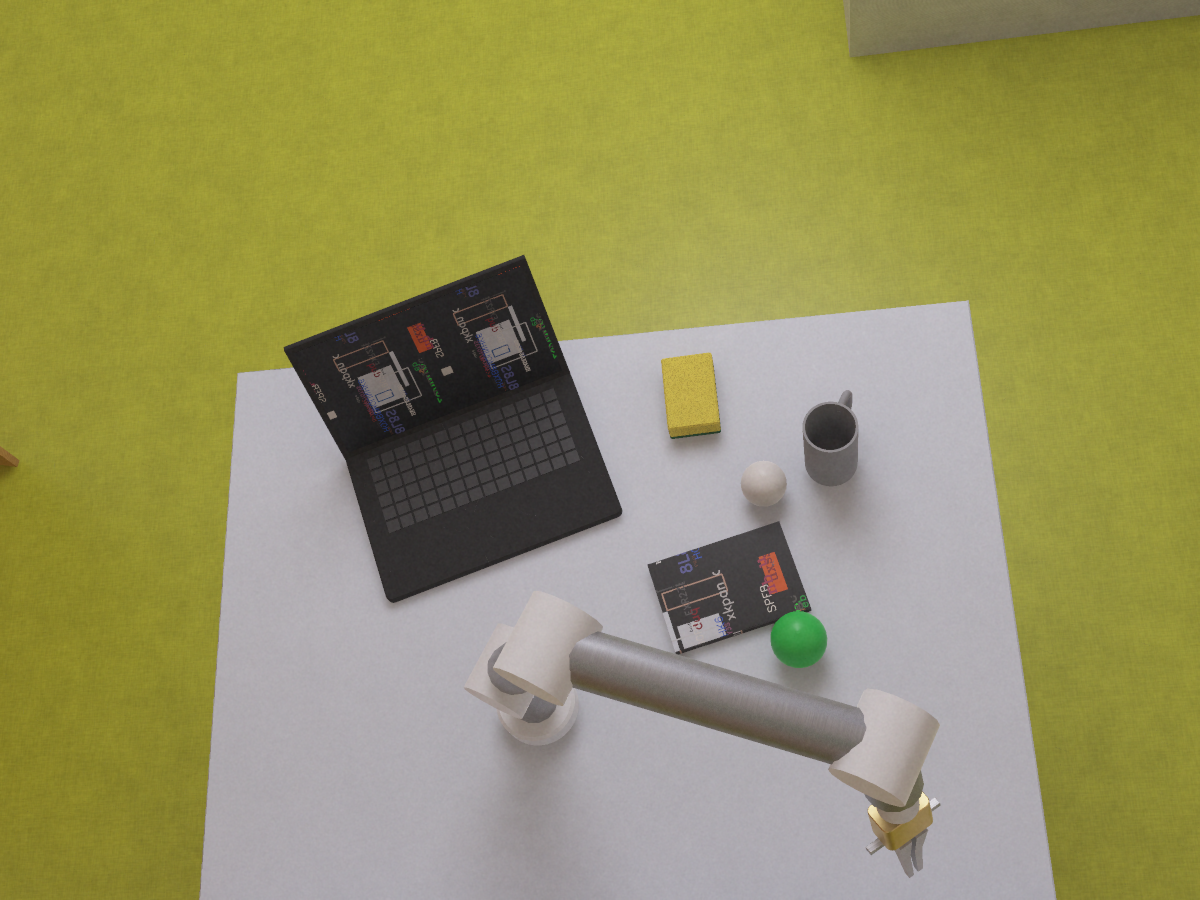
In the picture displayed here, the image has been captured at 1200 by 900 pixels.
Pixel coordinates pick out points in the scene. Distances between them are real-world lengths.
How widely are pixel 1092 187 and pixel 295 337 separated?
151.6 centimetres

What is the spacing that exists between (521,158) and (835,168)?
61.5 centimetres

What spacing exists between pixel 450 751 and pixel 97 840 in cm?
103.2

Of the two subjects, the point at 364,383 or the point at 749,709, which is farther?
the point at 364,383

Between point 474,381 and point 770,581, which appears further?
point 474,381

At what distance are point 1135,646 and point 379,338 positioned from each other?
1332 mm

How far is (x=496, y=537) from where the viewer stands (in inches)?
73.29

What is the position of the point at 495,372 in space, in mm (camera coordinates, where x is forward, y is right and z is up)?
(1905, -136, 101)

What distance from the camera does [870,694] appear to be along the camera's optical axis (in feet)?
4.32

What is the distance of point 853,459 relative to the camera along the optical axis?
1784 mm

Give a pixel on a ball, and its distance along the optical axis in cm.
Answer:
(798,639), 169.7 cm

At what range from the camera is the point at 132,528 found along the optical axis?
2.72 m

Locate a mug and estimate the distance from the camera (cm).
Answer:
(831, 435), 184.2 cm

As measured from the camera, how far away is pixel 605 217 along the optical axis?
2.82 meters

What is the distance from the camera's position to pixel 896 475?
182.4cm

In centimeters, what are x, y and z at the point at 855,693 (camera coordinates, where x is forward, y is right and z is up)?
(172.9, 30.1, -28.7)

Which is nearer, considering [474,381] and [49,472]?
[474,381]

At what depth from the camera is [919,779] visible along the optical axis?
4.392 ft

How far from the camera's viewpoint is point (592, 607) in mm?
1819
